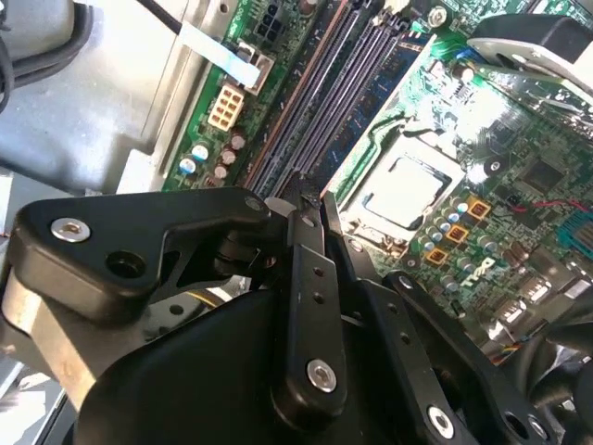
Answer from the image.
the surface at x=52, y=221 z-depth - 6.9 centimeters.
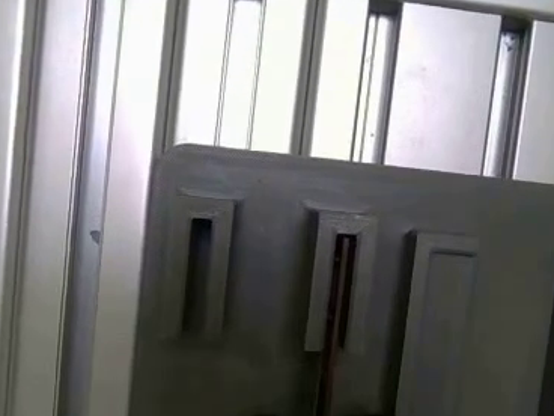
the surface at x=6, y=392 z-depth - 17.1 centimeters.
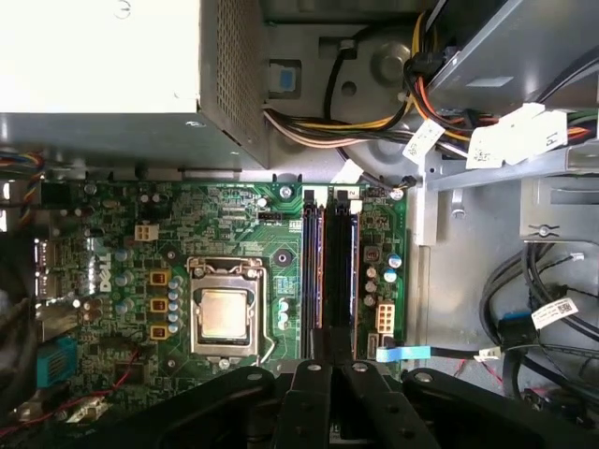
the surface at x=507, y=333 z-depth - 23.9 centimeters.
